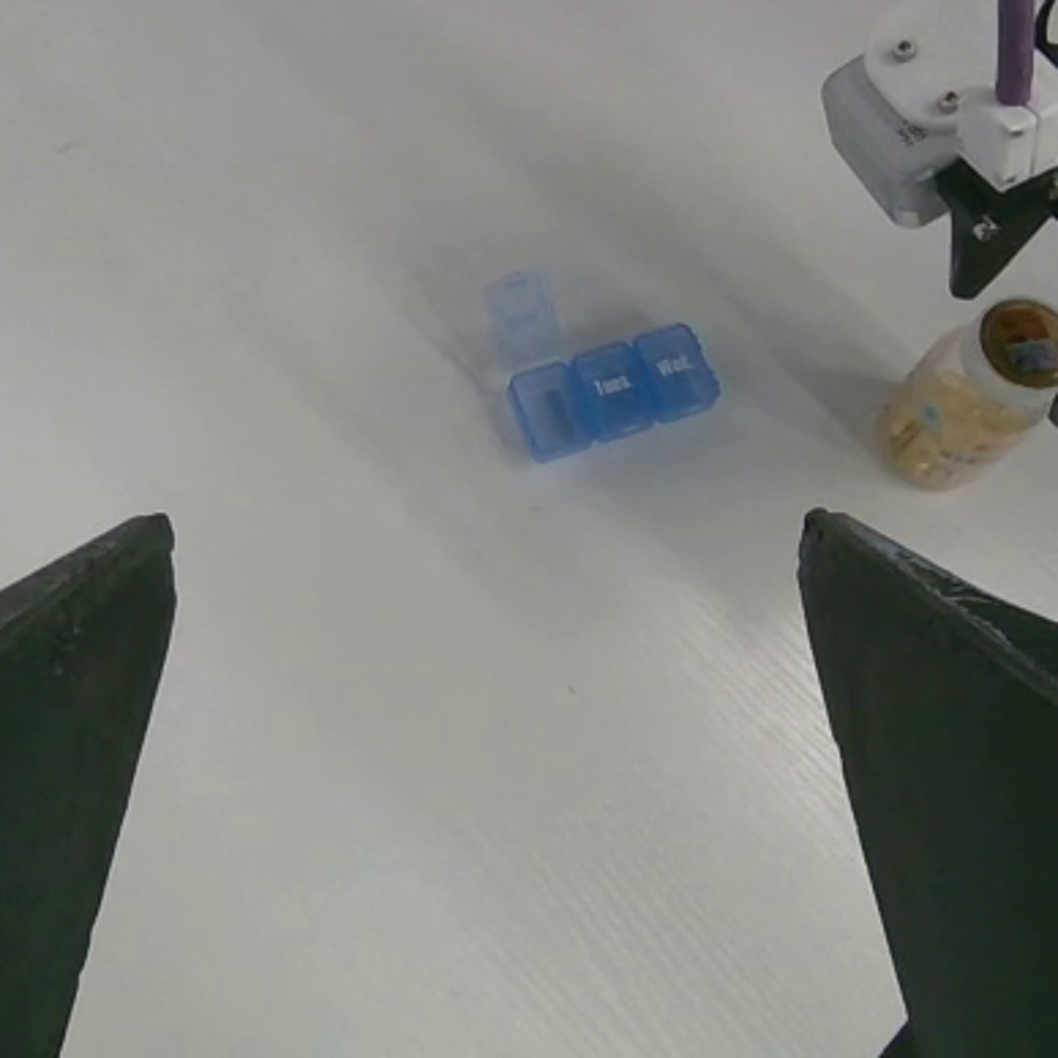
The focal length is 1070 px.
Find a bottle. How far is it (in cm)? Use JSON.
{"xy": [985, 383], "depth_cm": 39.1}
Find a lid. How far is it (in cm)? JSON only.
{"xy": [1026, 336], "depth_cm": 38.9}
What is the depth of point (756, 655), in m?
0.43
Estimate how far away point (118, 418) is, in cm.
46.9
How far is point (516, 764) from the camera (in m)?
0.41
